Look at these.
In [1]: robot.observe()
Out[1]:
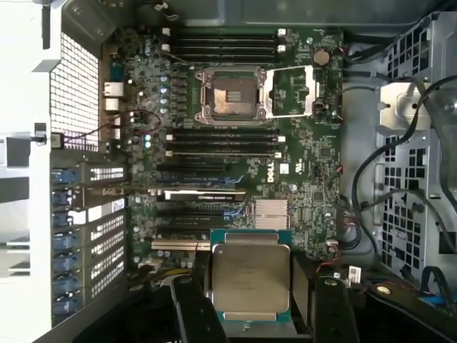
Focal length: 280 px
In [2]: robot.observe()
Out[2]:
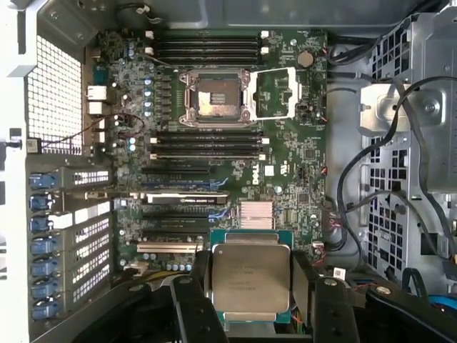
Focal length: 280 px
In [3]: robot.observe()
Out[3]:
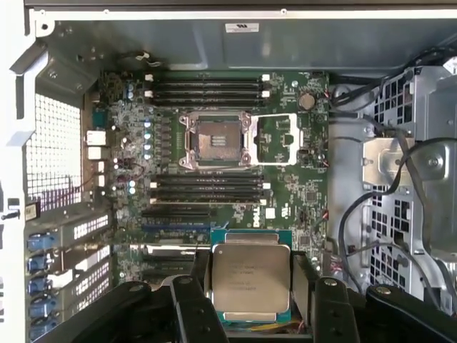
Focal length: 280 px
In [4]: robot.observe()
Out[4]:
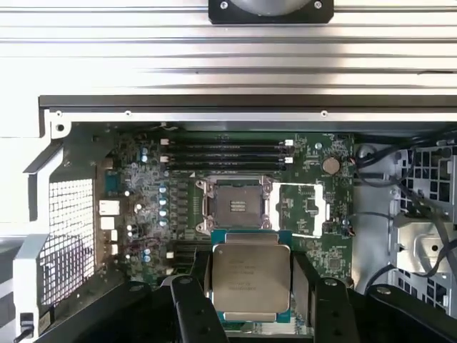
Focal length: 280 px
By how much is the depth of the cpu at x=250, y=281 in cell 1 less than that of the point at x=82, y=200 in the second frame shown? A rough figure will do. 6 inches
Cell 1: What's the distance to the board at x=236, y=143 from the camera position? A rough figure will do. 15 inches
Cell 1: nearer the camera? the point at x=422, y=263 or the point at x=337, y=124 The point at x=422, y=263
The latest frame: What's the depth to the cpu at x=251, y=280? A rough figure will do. 6 inches
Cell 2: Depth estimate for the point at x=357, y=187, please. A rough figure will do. 15 inches
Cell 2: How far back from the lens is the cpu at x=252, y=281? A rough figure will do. 6 inches
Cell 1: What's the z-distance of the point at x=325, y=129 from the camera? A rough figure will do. 15 inches
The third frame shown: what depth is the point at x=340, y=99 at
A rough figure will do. 15 inches
